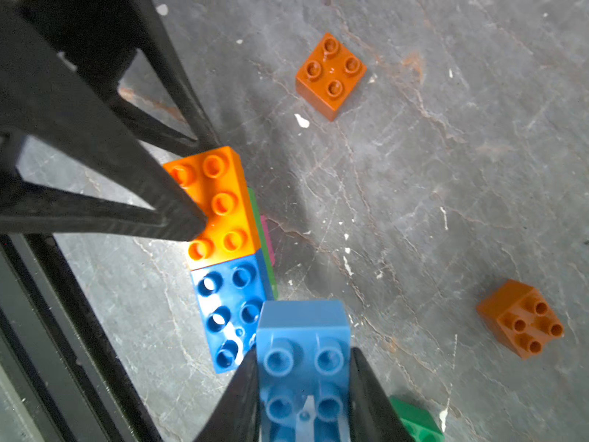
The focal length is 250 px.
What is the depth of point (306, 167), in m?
0.17
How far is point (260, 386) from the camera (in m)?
0.08
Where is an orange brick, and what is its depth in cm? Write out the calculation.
Pixel: (330, 74)
Edge pixels: (307, 60), (350, 92)
Apparent size = sqrt((350 - 307)^2 + (92 - 60)^2) = 54 px
Actual size: about 3.1 cm
Depth = focal length * actual size / apparent size = 250 * 3.1 / 54 = 14.4 cm
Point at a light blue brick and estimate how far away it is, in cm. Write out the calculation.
Pixel: (303, 344)
Edge pixels: (258, 371), (348, 371)
Apparent size = 348 - 258 = 90 px
Actual size: about 3.0 cm
Depth = focal length * actual size / apparent size = 250 * 3.0 / 90 = 8.3 cm
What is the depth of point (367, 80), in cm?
16.8
